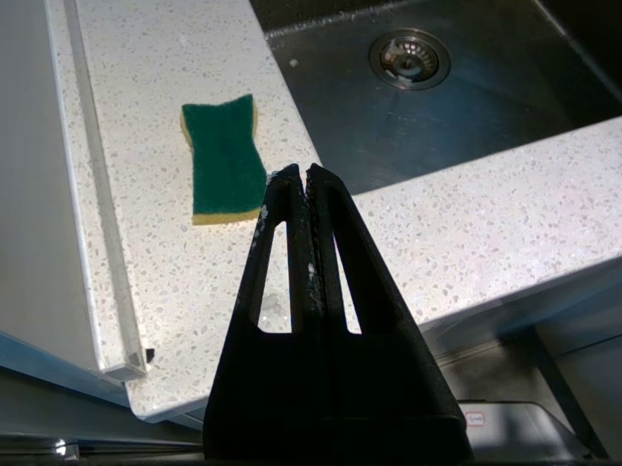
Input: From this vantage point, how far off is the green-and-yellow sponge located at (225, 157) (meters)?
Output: 0.361
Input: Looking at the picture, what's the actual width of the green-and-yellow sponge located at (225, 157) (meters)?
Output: 0.050
